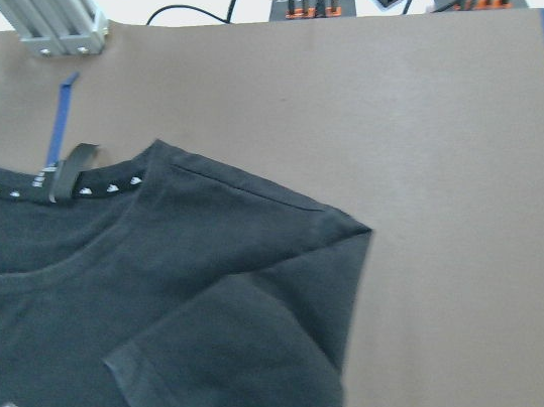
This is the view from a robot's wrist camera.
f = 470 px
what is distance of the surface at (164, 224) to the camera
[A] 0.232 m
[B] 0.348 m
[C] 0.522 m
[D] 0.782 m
B
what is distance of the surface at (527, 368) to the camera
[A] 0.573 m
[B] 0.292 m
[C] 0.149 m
B
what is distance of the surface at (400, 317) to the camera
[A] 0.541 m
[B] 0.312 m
B
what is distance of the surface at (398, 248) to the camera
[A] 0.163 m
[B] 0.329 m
B
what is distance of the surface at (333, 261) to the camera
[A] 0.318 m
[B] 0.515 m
A
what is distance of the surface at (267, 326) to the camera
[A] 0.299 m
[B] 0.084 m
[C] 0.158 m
A
